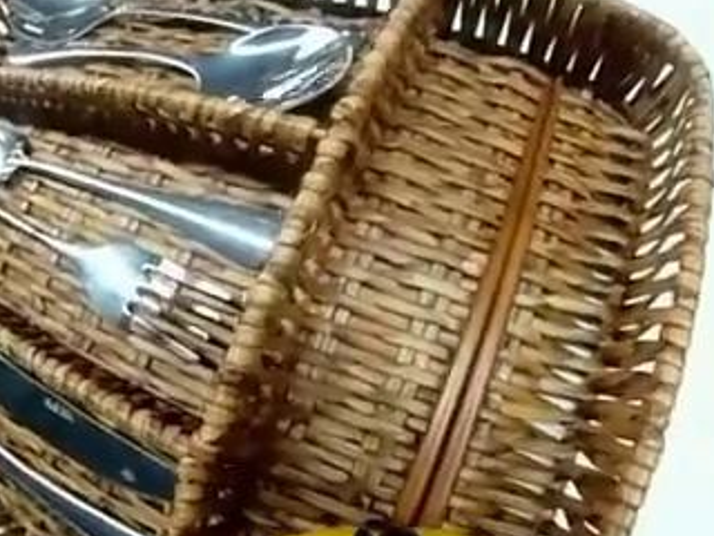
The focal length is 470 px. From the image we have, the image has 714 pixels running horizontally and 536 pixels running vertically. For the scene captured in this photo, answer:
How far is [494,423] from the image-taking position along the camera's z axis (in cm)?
12.9

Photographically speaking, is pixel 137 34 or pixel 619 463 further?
pixel 137 34

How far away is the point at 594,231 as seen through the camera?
0.462ft

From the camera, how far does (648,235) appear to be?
12.4 cm

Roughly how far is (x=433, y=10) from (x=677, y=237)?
10.3 centimetres

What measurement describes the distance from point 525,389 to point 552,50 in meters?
0.118

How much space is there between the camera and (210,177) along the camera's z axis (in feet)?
0.510

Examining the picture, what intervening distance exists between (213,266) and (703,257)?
0.140 m

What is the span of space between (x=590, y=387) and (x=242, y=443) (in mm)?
100

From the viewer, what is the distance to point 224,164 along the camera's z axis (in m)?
0.146

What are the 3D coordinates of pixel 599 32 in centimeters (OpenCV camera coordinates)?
(7.7, -8.1, 12.8)

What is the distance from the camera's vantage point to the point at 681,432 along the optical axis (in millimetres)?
131

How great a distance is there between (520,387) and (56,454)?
16.0 centimetres

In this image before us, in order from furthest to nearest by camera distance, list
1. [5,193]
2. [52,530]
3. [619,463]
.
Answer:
[5,193] → [52,530] → [619,463]

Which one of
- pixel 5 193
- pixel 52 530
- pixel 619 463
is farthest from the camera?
pixel 5 193

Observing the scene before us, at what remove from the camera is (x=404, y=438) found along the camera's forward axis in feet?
0.427

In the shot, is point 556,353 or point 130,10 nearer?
point 556,353

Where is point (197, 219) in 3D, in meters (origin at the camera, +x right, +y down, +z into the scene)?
(-0.053, -0.017, 0.151)

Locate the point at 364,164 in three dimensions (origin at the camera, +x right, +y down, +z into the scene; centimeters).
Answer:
(0.2, -3.2, 14.2)

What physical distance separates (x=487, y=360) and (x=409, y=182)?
0.199 feet

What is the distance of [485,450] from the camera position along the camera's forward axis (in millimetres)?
127

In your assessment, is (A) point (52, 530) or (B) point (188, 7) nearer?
(A) point (52, 530)

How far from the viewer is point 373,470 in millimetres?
129
